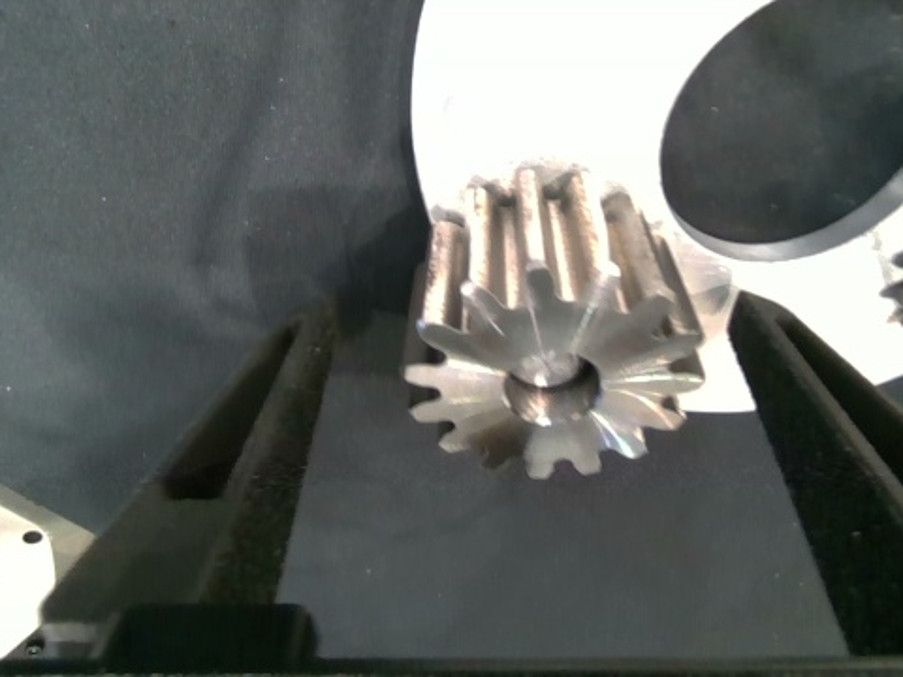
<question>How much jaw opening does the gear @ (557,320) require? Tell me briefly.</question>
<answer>For the gear @ (557,320), the width is 0.04m.</answer>
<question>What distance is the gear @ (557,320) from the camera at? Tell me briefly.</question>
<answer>The gear @ (557,320) sits 0.09m from the camera.</answer>
